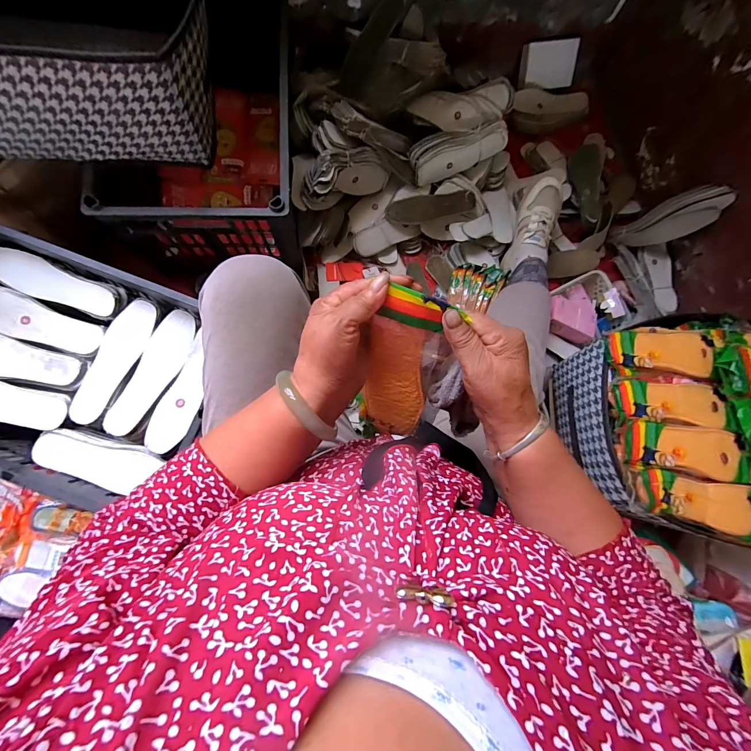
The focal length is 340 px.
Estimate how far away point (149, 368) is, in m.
0.574
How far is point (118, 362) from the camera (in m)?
0.576
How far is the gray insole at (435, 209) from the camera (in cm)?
82.6
